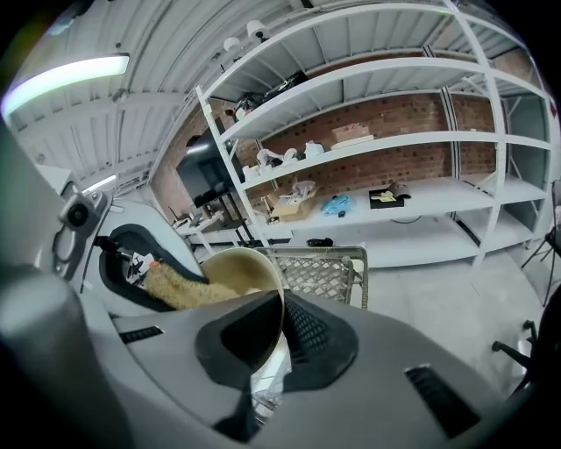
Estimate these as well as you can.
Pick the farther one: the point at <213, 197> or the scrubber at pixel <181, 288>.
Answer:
That's the point at <213, 197>.
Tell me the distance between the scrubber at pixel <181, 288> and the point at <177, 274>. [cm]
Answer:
It comes to 1 cm.
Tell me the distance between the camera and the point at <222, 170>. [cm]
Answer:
I'd say 114 cm.
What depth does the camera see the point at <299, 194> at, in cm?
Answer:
It's roughly 110 cm from the lens.
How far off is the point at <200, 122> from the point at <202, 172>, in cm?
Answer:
About 91 cm.
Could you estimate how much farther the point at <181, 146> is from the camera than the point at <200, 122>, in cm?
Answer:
The point at <181, 146> sits 33 cm further back.
